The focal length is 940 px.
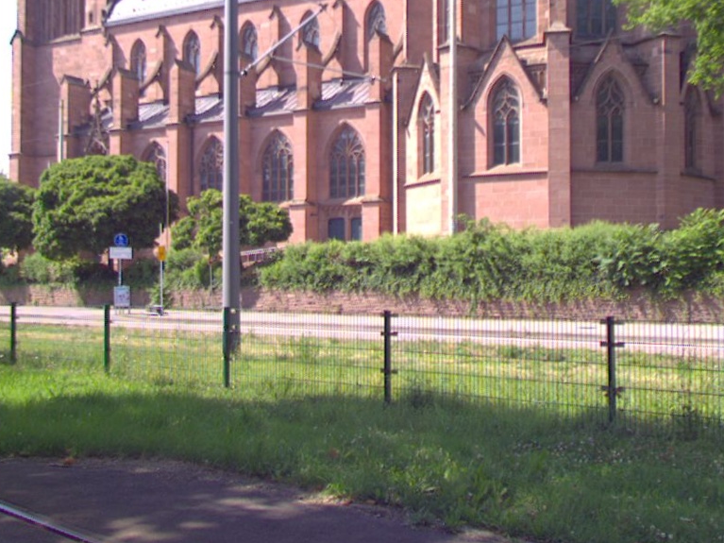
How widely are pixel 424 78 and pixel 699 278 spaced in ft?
61.6

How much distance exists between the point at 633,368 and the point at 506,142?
25.8 metres

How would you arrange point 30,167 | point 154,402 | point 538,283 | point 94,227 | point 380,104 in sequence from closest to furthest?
point 154,402, point 538,283, point 94,227, point 380,104, point 30,167

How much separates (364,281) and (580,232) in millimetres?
9464

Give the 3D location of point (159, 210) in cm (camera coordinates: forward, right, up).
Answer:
(4948, -1070, 318)

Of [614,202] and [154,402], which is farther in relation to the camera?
[614,202]

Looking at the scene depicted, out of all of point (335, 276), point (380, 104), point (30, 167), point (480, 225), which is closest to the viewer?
point (480, 225)

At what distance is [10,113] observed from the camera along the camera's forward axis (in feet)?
250

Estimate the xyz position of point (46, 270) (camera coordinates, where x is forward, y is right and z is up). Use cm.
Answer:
(5353, -1814, 7)

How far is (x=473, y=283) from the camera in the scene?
35.1 m

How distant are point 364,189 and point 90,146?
873 inches

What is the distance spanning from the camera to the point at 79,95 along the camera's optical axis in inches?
2673

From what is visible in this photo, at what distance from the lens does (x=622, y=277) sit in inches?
1227

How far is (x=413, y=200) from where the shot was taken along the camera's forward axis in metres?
45.5

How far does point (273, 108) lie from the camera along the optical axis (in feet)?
202

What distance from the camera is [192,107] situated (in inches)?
2505

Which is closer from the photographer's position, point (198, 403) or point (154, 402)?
point (198, 403)

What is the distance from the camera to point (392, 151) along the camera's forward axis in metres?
55.7

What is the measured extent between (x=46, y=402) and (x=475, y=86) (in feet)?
112

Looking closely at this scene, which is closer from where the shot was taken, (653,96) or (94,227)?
(653,96)

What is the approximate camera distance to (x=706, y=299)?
2979cm

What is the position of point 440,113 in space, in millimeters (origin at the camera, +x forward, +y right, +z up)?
(42354, 3522, 6900)

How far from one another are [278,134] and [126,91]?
13.1 m
